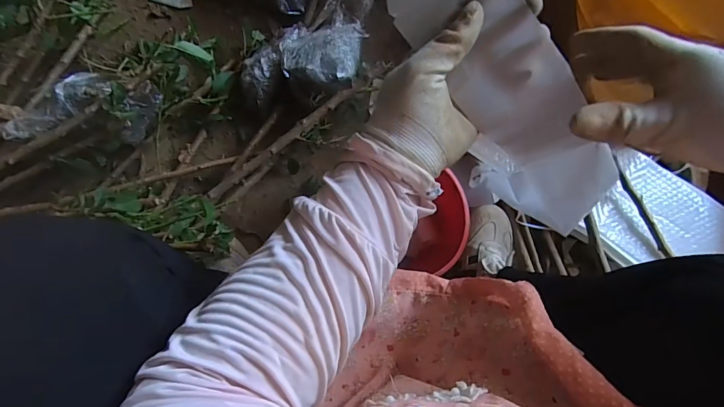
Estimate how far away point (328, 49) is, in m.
0.575
